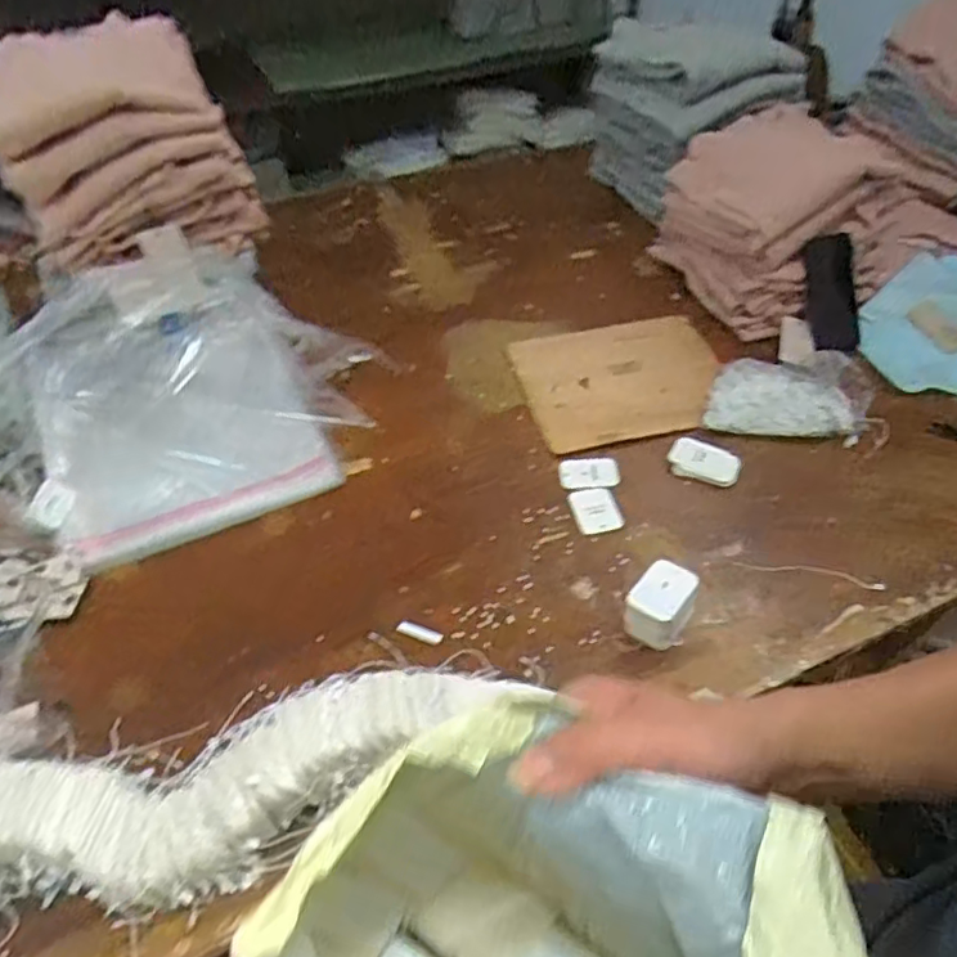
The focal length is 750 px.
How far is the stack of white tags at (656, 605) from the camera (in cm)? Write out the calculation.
Edges: (678, 564), (639, 644)
Physical size ≈ 9.2 cm
Size in pixels = √((678 − 639)² + (644 − 564)²) = 89 px
Depth = focal length × physical size / size in pixels = 750 × 9.2 / 89 = 77.5 cm
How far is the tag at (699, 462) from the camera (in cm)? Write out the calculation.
Edges: (667, 452), (739, 476)
Physical size ≈ 9.6 cm
Size in pixels = √((739 − 667)² + (476 − 452)²) = 76 px
Depth = focal length × physical size / size in pixels = 750 × 9.6 / 76 = 94.7 cm
